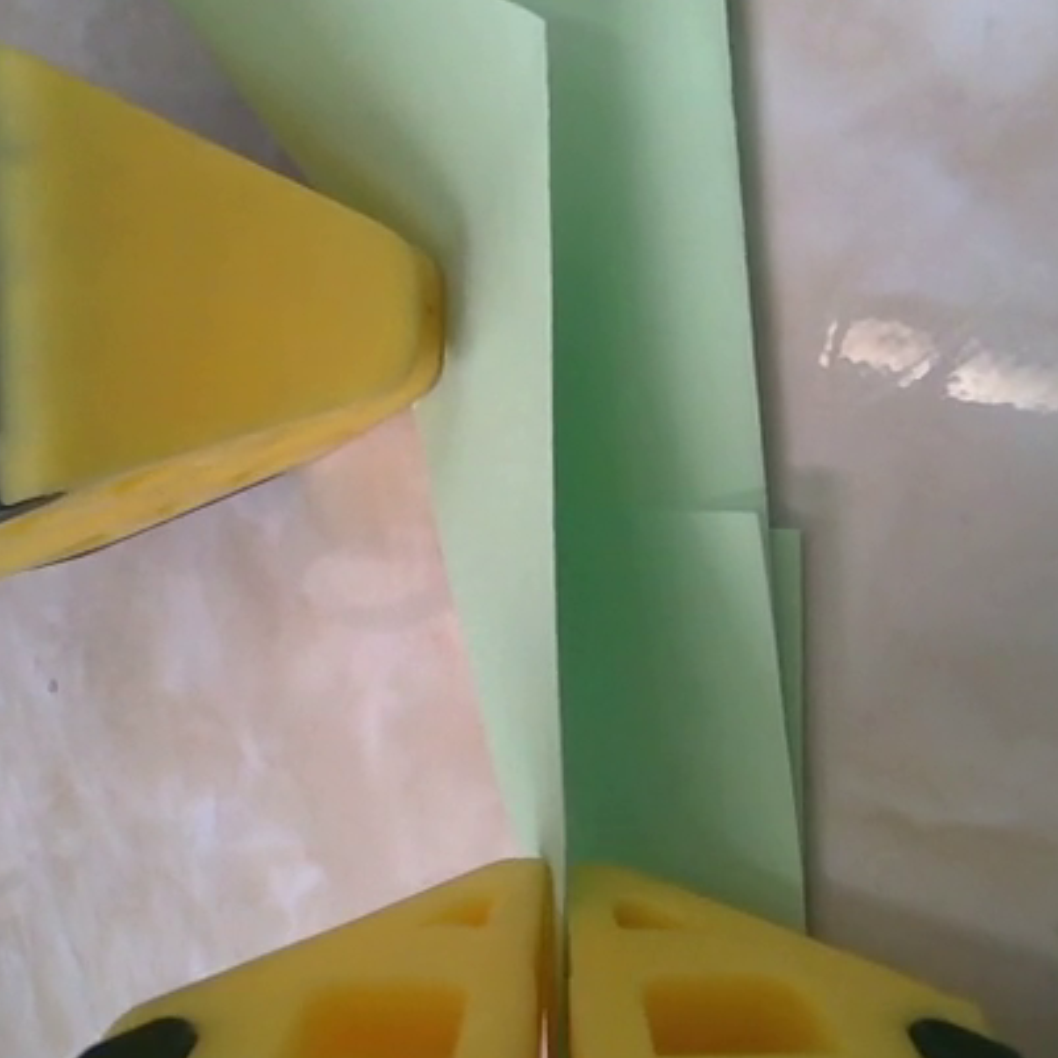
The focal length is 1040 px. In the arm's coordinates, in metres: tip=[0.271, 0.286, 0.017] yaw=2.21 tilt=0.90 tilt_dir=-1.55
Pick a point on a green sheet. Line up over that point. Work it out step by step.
Green sheet: at (485, 59)
Where the gripper would land: (613, 891)
Error right in the image: about -0.009 m
Error up in the image: about 0.080 m
Image right, in the arm's axes = (cos(yaw), sin(yaw)) = (cos(2.21), sin(2.21)) = (-0.597, 0.803)
Image up, in the arm's axes = (-sin(yaw), cos(yaw)) = (-0.803, -0.597)
Move = error right * image right + error up * image up = -0.009 * (-0.597, 0.803) + 0.080 * (-0.803, -0.597) = (-0.059, -0.055) m
Target = tip + move = (0.271, 0.286) + (-0.059, -0.055) = (0.212, 0.231) m
Distance to move = sqrt((-0.059)^2 + (-0.055)^2) = 0.081 m
Lined up to begin with (within 0.02 m)? 0.081 >= 0.02, so no
